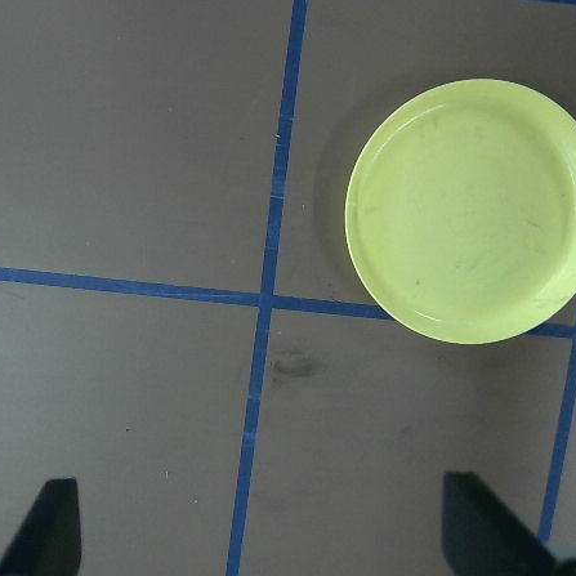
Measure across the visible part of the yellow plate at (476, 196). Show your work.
Actual size ≈ 18.5 cm
Edge pixels: (476, 80), (476, 342)
Apparent size = 342 − 80 = 262 px
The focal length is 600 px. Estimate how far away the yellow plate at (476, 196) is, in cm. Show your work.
Distance = focal length × actual size ÷ apparent size = 600 × 18.5 ÷ 262 = 42.4 cm
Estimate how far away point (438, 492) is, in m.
0.457
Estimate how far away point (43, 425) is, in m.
0.450
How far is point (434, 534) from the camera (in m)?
0.461
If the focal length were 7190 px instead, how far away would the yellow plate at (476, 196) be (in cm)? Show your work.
Distance = focal length × actual size ÷ apparent size = 7190 × 18.5 ÷ 262 = 507.7 cm
